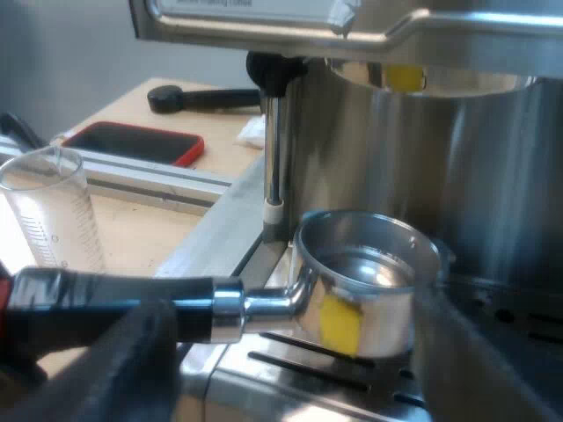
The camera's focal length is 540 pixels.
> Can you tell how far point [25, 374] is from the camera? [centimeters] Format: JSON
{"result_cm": 19.1}
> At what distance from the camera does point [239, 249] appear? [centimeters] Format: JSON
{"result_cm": 37.0}
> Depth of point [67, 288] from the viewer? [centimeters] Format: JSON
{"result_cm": 19.5}
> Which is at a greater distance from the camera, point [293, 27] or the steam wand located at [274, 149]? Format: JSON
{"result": "steam wand located at [274, 149]"}
